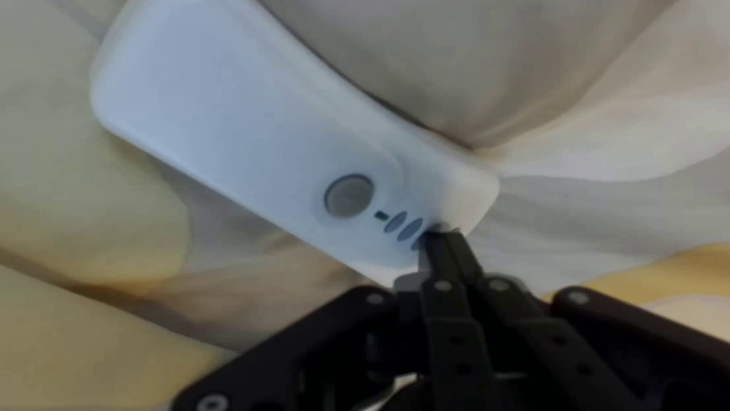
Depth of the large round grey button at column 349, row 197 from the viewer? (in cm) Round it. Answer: 13
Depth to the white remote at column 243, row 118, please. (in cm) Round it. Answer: 11
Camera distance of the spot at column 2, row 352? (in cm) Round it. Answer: 12
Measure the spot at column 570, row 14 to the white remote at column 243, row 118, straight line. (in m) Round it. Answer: 0.08
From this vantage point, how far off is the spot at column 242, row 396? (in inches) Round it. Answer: 3
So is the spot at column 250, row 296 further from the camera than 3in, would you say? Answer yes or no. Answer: yes
